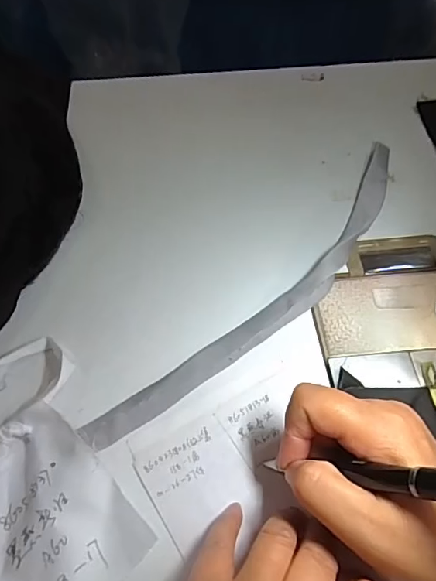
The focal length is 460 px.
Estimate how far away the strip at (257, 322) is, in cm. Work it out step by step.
Edge pixels: (95, 449), (388, 164)
Physical size ≈ 28.5 cm
Apparent size = √((388 − 95)² + (449 − 164)²) = 409 px
Distance = focal length × physical size ÷ apparent size = 460 × 28.5 ÷ 409 = 32.1 cm
